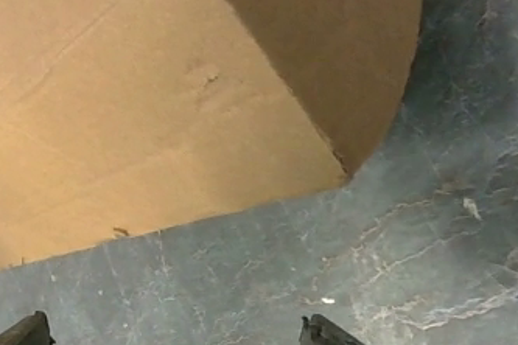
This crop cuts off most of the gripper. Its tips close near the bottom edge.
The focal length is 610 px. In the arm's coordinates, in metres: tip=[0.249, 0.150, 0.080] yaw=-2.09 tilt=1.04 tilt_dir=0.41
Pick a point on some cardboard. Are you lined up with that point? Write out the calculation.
Cardboard: at (106, 83)
Spot straight below the gripper: (357, 271)
Offset right in the picture ≈ -0.036 m
Offset up in the picture ≈ 0.057 m
Picture right, in the arm's axes = (cos(yaw), sin(yaw)) = (cos(-2.09), sin(-2.09)) = (-0.496, -0.868)
Picture up, in the arm's axes = (-sin(yaw), cos(yaw)) = (0.868, -0.496)
Move = offset right × picture right + offset up × picture up = -0.036 × (-0.496, -0.868) + 0.057 × (0.868, -0.496) = (0.067, 0.003) m
New position = tip + move = (0.249, 0.150) + (0.067, 0.003) = (0.316, 0.153) m
Distance to move = √(0.067² + 0.003²) = 0.067 m
Lined up (within 0.02 m)? 0.067 ≥ 0.02, so no
